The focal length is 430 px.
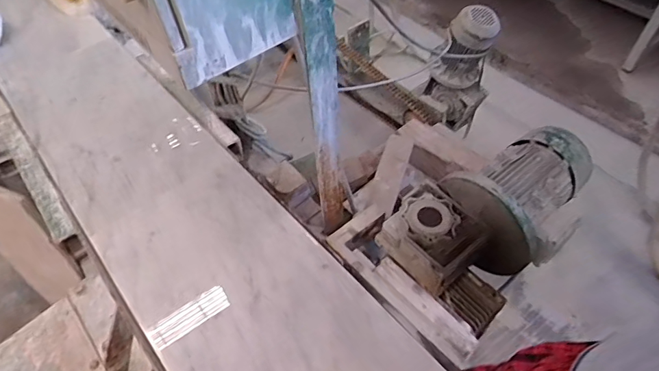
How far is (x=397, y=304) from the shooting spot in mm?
722

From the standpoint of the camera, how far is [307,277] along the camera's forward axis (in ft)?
2.336

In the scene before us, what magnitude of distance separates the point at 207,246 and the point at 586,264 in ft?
4.463

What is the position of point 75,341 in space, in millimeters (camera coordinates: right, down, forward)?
(-624, 382, 1049)

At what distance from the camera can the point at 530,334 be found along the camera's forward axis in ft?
4.510

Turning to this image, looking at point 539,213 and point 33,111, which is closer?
point 539,213

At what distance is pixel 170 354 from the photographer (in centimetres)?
63.9

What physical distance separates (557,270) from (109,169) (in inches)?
57.35

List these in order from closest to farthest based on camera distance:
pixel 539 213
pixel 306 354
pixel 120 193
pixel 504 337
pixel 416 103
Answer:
pixel 306 354, pixel 539 213, pixel 120 193, pixel 504 337, pixel 416 103

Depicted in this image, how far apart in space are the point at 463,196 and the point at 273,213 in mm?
343

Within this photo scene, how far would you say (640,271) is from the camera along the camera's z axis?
1484 mm

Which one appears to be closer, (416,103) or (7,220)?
(7,220)

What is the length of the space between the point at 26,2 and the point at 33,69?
0.392m

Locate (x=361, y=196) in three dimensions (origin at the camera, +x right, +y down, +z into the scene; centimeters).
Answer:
(7.7, 2.6, 102.8)

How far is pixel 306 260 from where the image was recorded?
0.733 m

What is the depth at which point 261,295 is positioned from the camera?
27.40 inches

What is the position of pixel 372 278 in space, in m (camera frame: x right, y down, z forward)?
(0.077, 0.165, 0.753)

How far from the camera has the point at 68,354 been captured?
1.033m

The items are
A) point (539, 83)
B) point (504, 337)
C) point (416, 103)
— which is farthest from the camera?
point (539, 83)

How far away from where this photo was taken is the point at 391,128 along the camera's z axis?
1.862 m

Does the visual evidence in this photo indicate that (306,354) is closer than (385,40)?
Yes

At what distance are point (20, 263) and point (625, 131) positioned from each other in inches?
103.99

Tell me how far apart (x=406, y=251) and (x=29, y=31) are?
124.4cm
